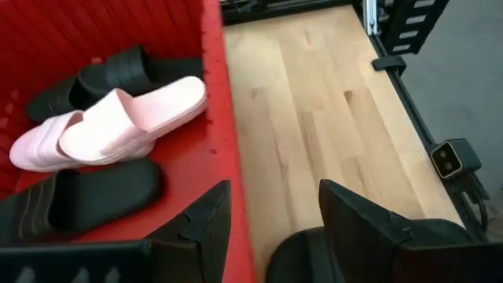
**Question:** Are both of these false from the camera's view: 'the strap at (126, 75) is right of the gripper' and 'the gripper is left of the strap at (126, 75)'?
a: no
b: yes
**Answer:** b

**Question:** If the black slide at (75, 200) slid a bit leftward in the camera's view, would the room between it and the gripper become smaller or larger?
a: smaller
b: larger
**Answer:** b

